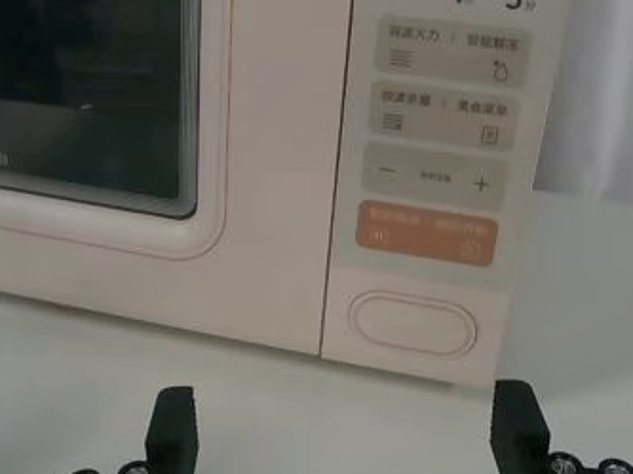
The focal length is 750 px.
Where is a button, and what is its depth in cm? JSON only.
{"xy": [413, 172], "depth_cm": 30.9}
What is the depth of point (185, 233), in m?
0.35
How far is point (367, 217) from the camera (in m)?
0.32
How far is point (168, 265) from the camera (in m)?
0.36
